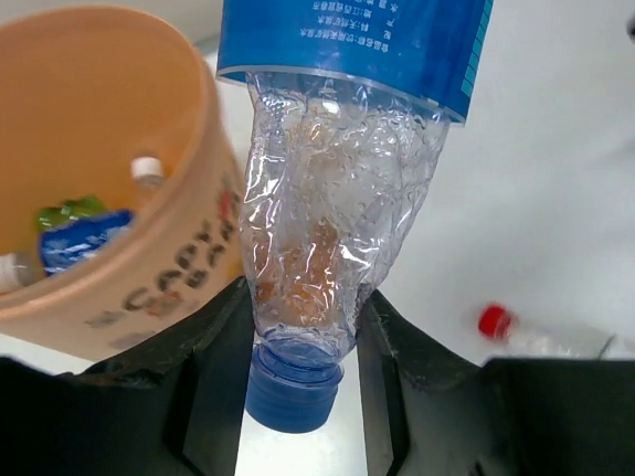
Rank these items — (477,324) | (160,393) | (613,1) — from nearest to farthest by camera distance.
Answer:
(160,393) < (477,324) < (613,1)

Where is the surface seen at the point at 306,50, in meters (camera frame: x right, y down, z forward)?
(-0.003, -0.044, 0.101)

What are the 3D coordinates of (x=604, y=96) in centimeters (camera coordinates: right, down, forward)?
(35.8, -17.6, 53.1)

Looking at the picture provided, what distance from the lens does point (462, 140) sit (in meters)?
0.524

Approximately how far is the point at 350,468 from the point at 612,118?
0.496 meters

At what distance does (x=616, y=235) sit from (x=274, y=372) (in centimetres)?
45.5

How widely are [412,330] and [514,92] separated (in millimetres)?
550

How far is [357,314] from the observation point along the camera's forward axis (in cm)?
12.6

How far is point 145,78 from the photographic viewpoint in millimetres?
353

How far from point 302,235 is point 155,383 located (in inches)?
2.58

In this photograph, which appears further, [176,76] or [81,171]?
[81,171]

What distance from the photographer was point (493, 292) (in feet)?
1.413

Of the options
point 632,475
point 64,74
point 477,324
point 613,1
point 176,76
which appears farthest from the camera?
point 613,1

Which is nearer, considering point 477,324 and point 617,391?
point 617,391

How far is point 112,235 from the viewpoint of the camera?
35.4 cm

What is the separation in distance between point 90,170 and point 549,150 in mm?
503

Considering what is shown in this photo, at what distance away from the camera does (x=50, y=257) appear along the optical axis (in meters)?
0.334

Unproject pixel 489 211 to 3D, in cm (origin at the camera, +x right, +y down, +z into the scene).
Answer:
(19.0, -2.9, 47.4)

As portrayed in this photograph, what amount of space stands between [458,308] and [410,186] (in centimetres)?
33.9

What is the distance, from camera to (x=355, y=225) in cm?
11.9

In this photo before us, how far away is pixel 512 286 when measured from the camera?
16.95 inches

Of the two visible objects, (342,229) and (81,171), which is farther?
(81,171)

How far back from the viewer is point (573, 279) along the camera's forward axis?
0.426 meters
